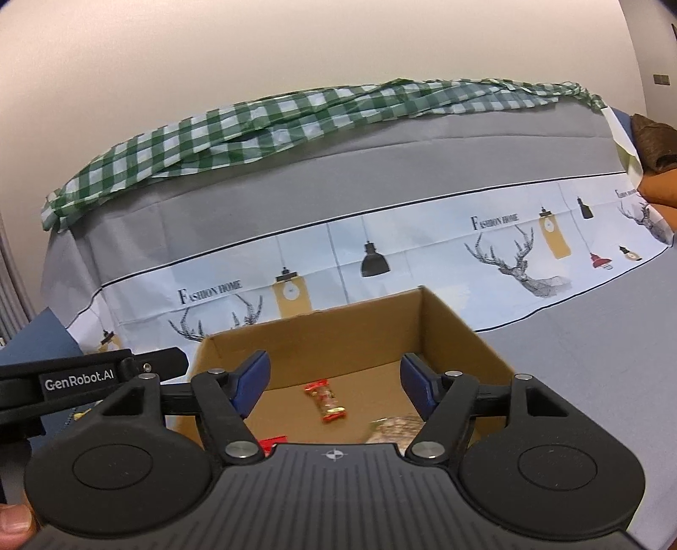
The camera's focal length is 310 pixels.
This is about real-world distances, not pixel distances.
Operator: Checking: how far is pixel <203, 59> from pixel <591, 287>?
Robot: The distance is about 102.1 centimetres.
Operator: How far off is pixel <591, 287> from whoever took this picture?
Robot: It's about 50.2 centimetres away.
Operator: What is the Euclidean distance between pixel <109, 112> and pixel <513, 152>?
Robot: Approximately 101.6 centimetres.
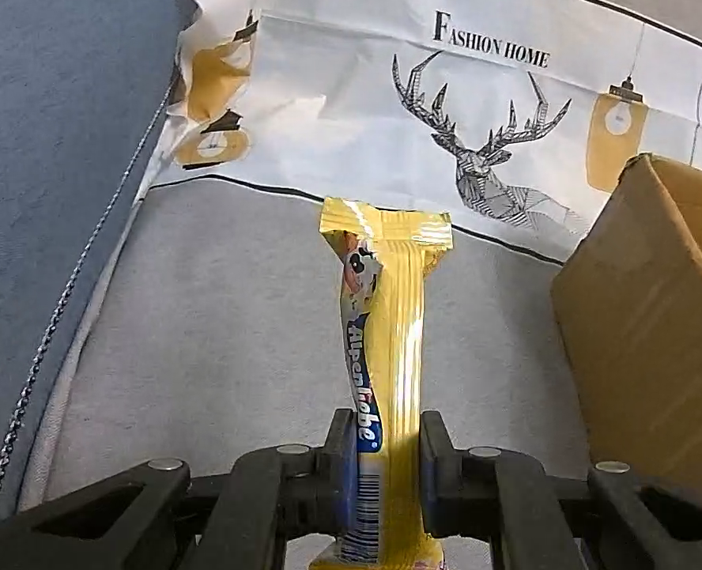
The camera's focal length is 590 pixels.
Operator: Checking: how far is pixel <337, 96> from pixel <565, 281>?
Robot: The distance is about 27.0 centimetres.
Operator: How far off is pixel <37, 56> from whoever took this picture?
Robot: It's about 23.1 centimetres away.
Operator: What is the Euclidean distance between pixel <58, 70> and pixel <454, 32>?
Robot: Approximately 38.2 centimetres.
